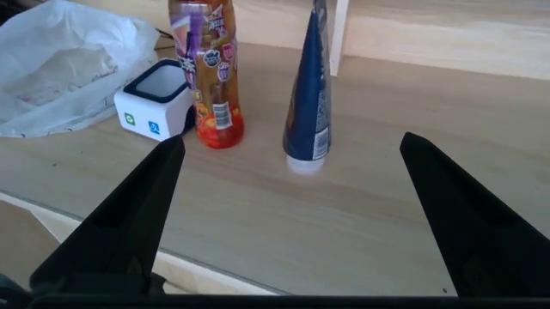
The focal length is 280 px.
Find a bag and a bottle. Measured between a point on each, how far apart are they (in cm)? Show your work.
Bag: pixel (77, 50), depth ≈ 57.4 cm
Bottle: pixel (201, 17), depth ≈ 26.3 cm
Difference in the image plane ≈ 34.5 cm
Depth difference = 57.4 − 26.3 = 31.1 cm
Total distance = √(difference in the image plane² + depth difference²) = √(34.5² + 31.1²) = 46.4 cm
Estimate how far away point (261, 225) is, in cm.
29.2
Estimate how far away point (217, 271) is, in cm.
25.8
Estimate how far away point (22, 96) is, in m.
0.481
